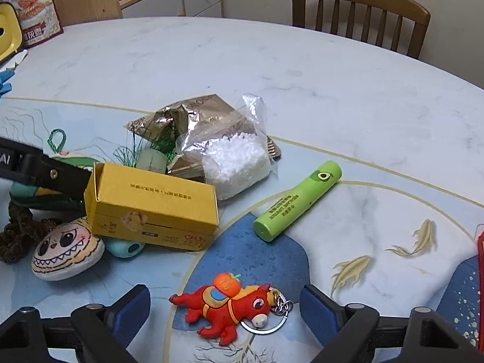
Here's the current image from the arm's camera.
1. When passing the red horse keychain over to the brown scrunchie, does the object travel leftward in the photo?
Yes.
2. Suppose two copies of the brown scrunchie slid sideways at the same speed in opposite directions. Which way, right or left, is the one that exits the photo first going?
Left.
3. Would a leftward swipe starting at the foil pouch, as seen by the camera, head toward the green tube?
No.
4. Someone behind the camera is looking at the green tube. Which way should they turn their head to see the foil pouch, right or left?
Left.
5. Is the x-value of the red horse keychain larger than that of the panda-face plush in the image?
Yes.
6. If the camera had to dodge the panda-face plush, which way should it dodge, right or left?
Right.
